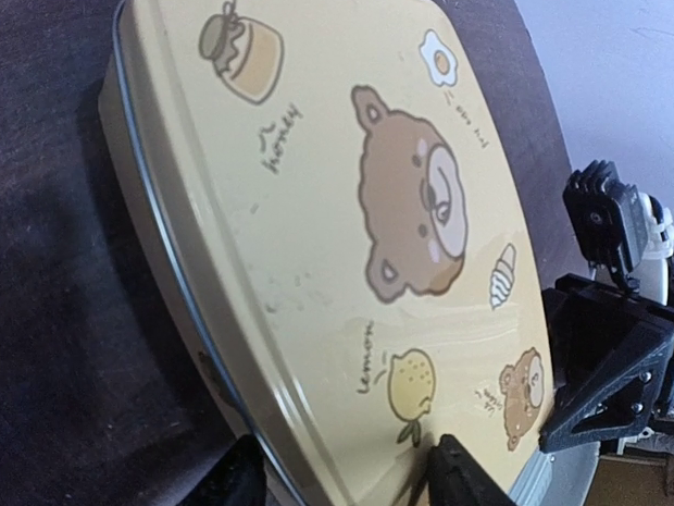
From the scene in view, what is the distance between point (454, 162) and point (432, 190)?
0.017m

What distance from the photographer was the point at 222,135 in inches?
2.57

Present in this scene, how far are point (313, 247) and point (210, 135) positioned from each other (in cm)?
3.0

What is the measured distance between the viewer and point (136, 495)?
0.272ft

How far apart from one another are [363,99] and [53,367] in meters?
0.108

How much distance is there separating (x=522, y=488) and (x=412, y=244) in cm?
33.3

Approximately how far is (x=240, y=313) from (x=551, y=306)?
189 millimetres

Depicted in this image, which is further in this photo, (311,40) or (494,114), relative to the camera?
(494,114)

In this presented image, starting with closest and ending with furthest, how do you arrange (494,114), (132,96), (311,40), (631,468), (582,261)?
1. (132,96)
2. (311,40)
3. (494,114)
4. (582,261)
5. (631,468)

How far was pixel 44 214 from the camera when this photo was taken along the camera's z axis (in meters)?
0.076

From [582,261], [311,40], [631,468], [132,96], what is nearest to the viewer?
[132,96]

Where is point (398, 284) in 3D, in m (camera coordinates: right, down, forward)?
(0.015, 0.008, 0.088)

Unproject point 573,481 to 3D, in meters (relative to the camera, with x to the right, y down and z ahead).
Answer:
(0.394, 0.378, 0.439)

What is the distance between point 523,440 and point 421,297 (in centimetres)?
8.8

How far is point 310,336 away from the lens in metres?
0.072

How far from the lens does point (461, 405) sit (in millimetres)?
99

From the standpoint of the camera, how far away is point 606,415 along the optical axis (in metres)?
0.143

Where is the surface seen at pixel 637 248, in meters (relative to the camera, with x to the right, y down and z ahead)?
(0.151, -0.004, 0.142)

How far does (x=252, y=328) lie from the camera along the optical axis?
2.59 inches

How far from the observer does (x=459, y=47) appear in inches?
4.71

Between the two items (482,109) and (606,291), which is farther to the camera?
(606,291)

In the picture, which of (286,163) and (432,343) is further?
(432,343)

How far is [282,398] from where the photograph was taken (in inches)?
2.66
